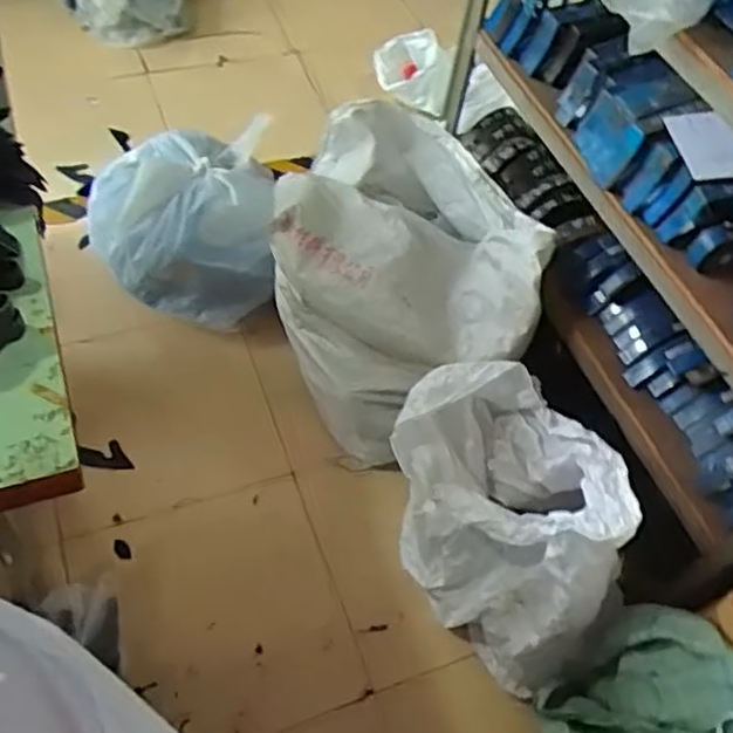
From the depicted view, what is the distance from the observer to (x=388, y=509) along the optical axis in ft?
5.27

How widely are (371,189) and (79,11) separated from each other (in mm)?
865

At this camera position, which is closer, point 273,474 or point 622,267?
point 622,267

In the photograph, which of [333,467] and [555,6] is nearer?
[555,6]

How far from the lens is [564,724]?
4.117 ft

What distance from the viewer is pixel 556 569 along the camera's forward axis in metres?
1.12

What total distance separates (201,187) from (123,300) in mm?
343

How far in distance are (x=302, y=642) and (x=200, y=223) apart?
0.88 meters

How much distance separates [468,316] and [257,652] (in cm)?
78.5

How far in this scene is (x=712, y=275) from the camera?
1179 millimetres

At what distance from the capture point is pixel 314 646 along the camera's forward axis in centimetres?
152.9

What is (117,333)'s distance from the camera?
1727 mm

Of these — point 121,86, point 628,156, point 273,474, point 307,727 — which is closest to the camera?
point 628,156

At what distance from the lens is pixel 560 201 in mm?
1593

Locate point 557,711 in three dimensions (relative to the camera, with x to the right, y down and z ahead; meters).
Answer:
(0.326, 0.588, 1.321)

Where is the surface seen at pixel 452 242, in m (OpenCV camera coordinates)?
(0.176, -0.252, 1.580)

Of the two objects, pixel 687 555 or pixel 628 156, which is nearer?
pixel 628 156

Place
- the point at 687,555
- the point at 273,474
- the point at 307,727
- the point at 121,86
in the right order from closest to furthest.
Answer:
the point at 687,555, the point at 307,727, the point at 273,474, the point at 121,86

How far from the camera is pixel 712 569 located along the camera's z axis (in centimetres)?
126.7

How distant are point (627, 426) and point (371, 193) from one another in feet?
2.32

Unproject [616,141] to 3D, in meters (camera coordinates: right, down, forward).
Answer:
(0.407, -0.367, 1.262)

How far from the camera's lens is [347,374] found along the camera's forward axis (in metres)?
1.61

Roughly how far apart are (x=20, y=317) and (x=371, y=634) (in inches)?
37.11
